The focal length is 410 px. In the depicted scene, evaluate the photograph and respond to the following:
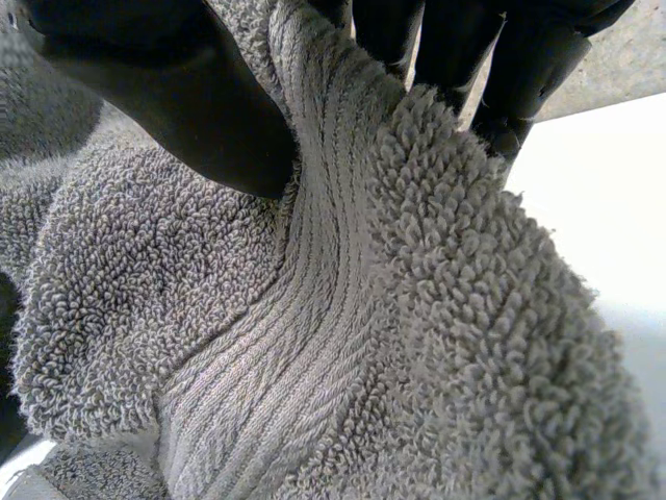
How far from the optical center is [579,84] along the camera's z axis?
556 mm

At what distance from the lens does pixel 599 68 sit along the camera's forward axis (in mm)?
535

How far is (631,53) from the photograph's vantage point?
51.1cm

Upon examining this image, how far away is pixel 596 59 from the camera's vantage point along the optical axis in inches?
21.01

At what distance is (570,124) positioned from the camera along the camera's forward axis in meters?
0.492
